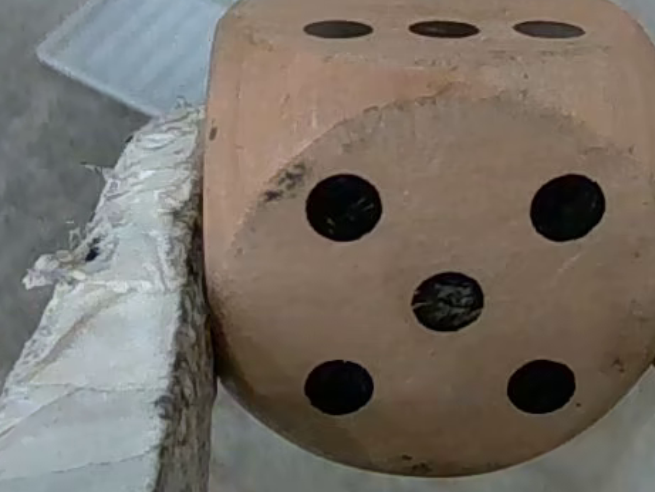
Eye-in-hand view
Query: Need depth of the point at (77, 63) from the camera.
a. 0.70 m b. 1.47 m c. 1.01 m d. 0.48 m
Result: c.
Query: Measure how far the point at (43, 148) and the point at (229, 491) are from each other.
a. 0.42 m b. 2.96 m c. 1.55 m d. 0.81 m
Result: a.
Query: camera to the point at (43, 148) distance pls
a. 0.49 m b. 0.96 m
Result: b.
